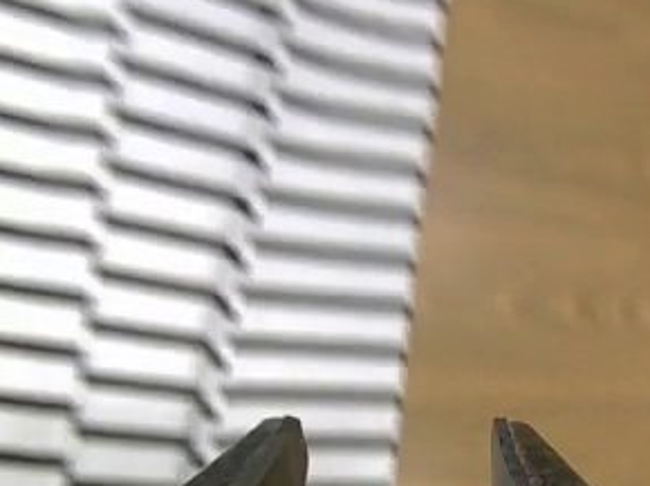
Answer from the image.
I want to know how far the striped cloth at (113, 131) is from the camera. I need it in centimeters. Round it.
Around 32 centimeters.
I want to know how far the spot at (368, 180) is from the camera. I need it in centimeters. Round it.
Around 36 centimeters.
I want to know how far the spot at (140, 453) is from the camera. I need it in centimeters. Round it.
Around 32 centimeters.
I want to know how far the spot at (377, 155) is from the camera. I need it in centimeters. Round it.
Around 36 centimeters.
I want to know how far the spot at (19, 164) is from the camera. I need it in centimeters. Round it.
Around 31 centimeters.
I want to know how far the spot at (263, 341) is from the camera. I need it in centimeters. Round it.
Around 34 centimeters.
